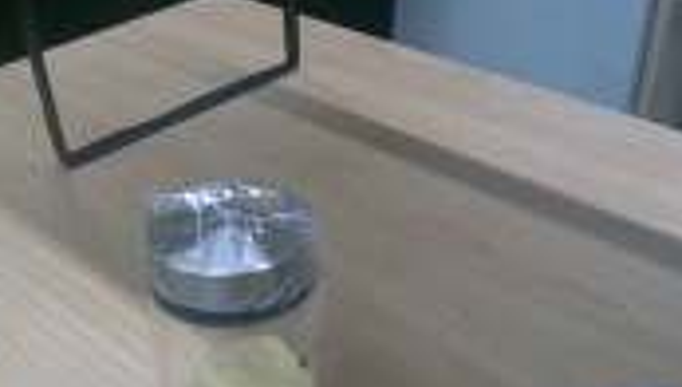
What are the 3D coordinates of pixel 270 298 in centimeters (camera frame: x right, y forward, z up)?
(-2.4, 28.5, -3.5)

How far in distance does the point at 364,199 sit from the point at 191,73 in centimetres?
27.2

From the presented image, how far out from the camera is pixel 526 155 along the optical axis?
24.09 inches

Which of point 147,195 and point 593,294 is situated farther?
point 147,195

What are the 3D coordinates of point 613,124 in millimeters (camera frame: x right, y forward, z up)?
(200, 653, 49)

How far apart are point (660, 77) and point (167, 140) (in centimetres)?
137.3

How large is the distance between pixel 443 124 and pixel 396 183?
96mm

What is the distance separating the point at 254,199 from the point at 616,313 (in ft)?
0.779

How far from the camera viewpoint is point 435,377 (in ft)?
1.360

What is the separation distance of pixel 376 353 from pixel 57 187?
0.894ft

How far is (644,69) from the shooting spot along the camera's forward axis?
172.7 centimetres

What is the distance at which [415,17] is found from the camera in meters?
2.012

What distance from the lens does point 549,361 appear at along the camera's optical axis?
16.68 inches

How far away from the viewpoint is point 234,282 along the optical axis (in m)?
0.281

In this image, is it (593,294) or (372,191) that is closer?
(593,294)

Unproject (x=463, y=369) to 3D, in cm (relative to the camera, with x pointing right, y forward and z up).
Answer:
(5.9, 41.8, -8.6)

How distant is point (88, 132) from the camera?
2.170 feet

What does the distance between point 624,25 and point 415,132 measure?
1197 mm

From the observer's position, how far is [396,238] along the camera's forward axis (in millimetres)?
522

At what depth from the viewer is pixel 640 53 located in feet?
5.628
